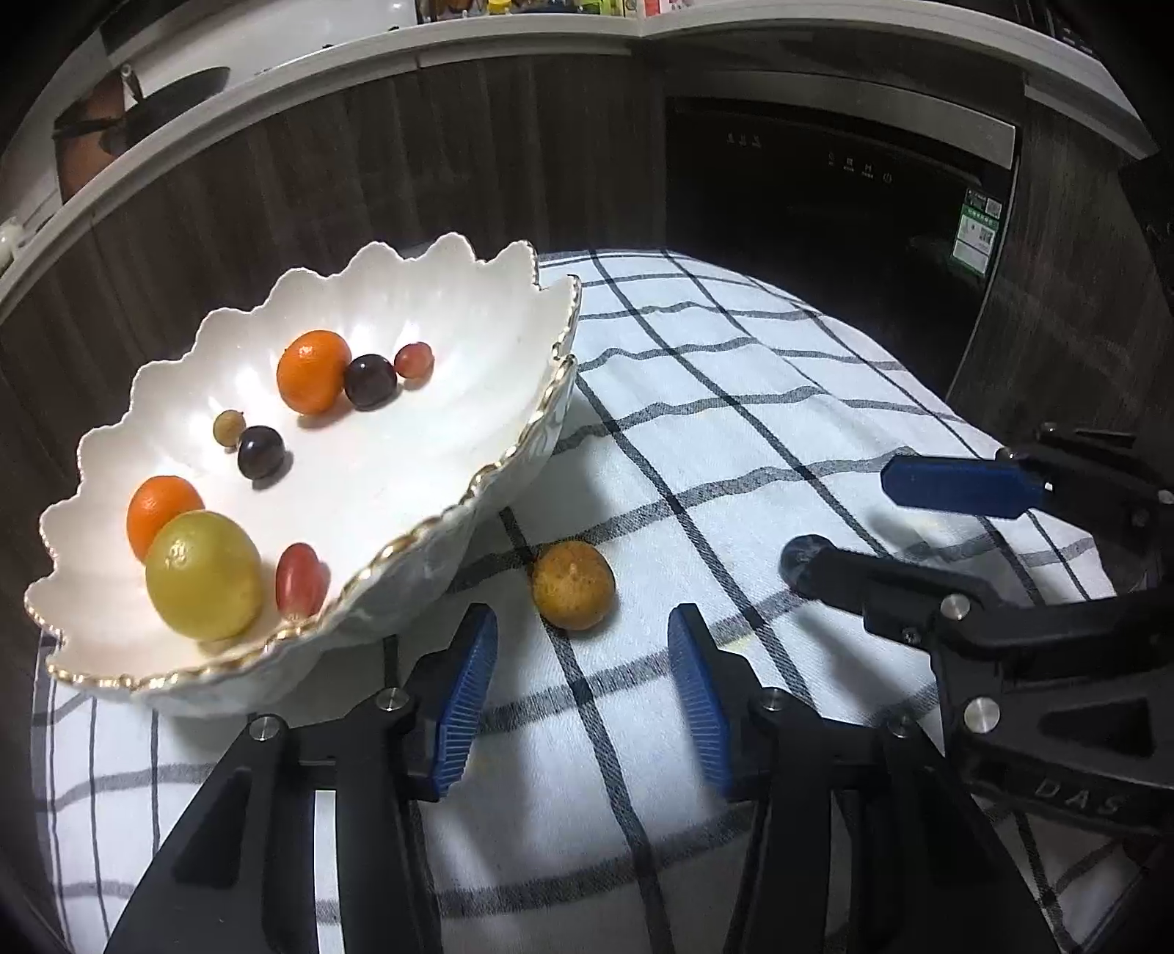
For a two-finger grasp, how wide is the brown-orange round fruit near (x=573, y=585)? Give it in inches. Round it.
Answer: 1
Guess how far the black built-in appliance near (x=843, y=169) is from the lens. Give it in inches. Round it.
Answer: 14
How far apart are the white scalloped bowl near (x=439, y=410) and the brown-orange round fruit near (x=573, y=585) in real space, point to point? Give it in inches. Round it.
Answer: 5
